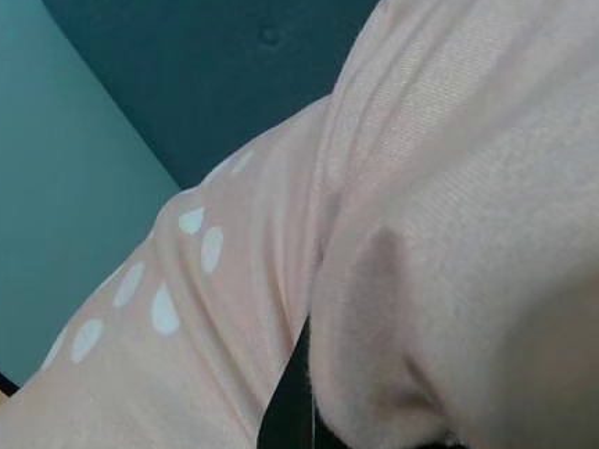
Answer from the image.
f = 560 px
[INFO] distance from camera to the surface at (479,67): 7.3cm
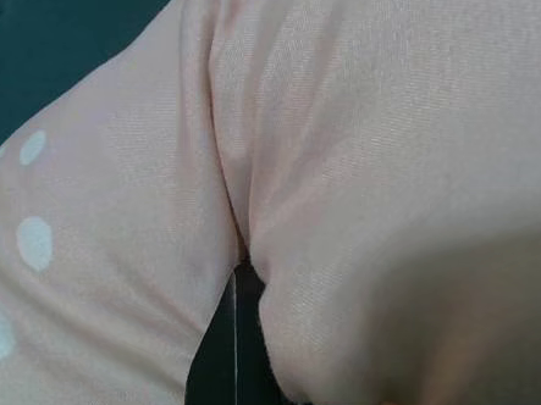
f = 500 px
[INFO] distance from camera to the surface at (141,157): 10.7cm
